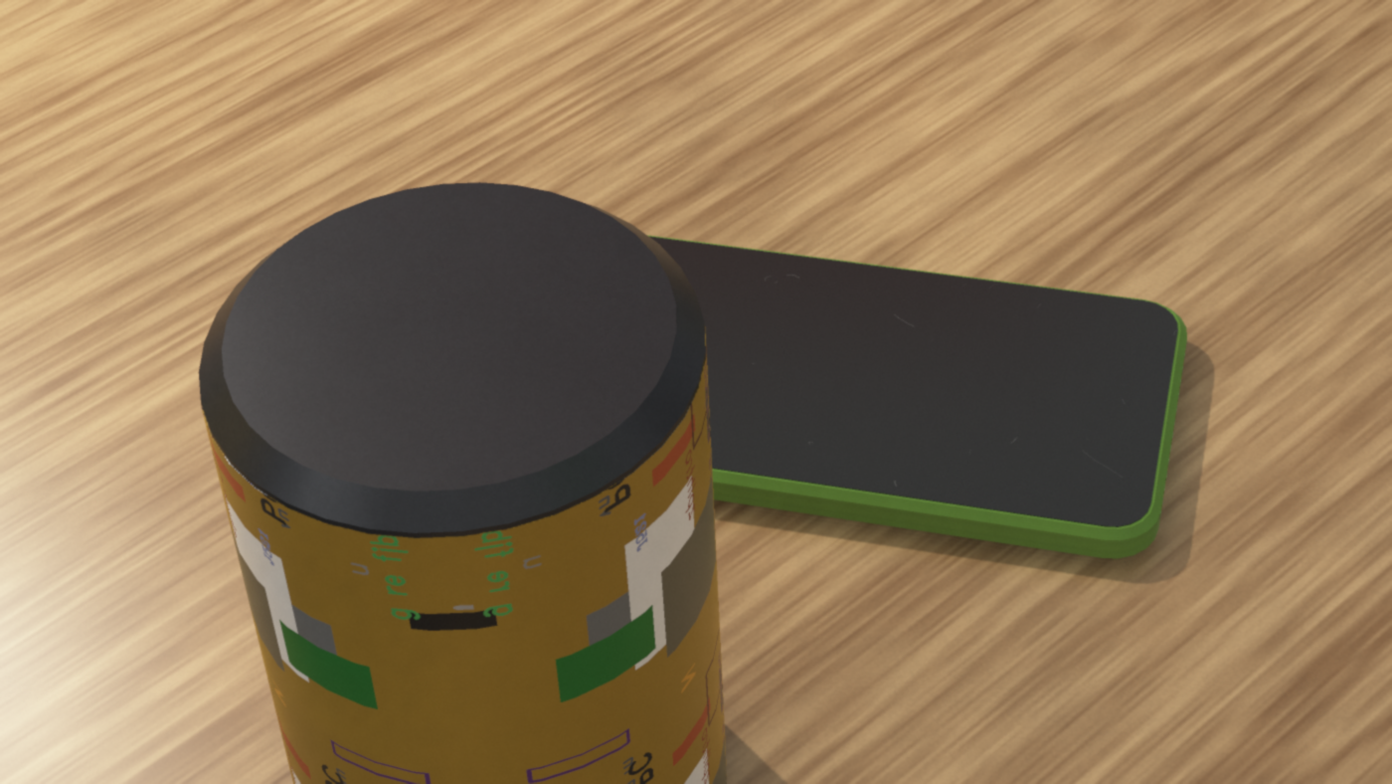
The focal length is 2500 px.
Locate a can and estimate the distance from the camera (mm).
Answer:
[474,493], 340 mm

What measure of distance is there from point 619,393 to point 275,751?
132 mm

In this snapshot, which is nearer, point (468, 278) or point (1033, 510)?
point (468, 278)

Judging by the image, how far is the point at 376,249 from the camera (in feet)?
1.234

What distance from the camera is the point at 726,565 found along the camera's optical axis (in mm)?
475

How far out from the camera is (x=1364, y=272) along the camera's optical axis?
0.528m

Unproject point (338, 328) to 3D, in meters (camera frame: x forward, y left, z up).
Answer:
(0.364, 0.052, 0.009)

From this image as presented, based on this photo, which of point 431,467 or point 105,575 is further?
point 105,575

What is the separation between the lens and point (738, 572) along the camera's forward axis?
0.474 meters

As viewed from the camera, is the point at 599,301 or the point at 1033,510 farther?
the point at 1033,510

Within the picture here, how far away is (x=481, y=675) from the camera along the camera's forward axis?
1.181 ft

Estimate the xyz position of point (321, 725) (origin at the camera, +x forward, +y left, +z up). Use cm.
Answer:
(38.1, 5.7, -5.1)

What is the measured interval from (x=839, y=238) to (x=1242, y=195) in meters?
0.089

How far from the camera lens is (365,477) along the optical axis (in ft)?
1.121

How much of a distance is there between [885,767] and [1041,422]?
0.277 feet

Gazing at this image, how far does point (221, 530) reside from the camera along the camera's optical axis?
0.487m

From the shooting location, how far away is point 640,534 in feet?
1.170

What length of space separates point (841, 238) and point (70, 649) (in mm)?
185
